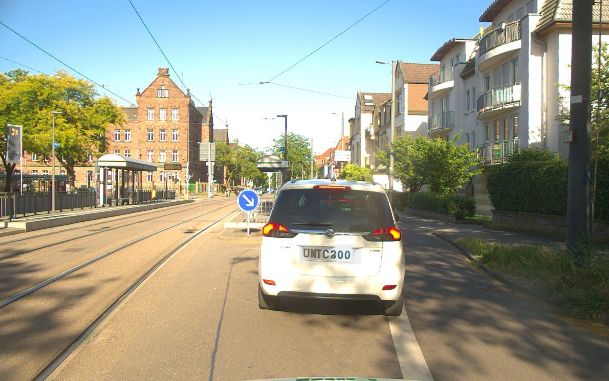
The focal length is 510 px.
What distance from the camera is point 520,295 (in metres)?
7.98

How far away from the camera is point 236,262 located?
1065 centimetres

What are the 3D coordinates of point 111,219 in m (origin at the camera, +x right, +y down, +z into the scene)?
(-9.38, 1.45, 24.26)

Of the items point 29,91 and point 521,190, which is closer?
point 521,190

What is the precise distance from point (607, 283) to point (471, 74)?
94.9ft

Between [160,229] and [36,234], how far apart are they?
4082 mm

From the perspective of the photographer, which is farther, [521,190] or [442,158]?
[442,158]

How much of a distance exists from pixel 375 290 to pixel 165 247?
8.80 m

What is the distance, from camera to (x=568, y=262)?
25.9 feet

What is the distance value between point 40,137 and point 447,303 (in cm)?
5071

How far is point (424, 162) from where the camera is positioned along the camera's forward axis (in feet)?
99.0

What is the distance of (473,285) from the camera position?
8.70 m

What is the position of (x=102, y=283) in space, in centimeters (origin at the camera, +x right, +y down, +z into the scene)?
(-338, 148, 835)

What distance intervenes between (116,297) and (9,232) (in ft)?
36.0

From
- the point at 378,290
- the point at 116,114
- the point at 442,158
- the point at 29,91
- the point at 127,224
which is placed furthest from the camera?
the point at 116,114

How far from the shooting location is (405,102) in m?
49.8

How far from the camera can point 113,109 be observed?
5742cm

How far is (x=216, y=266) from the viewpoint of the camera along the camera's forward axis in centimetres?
1004

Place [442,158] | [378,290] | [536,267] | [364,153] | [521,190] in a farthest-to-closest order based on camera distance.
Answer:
[364,153] → [442,158] → [521,190] → [536,267] → [378,290]

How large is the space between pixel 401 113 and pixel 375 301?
1811 inches

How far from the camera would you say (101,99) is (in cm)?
5760

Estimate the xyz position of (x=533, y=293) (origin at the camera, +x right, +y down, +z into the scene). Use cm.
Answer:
(338, 153, 772)

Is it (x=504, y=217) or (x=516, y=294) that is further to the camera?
(x=504, y=217)
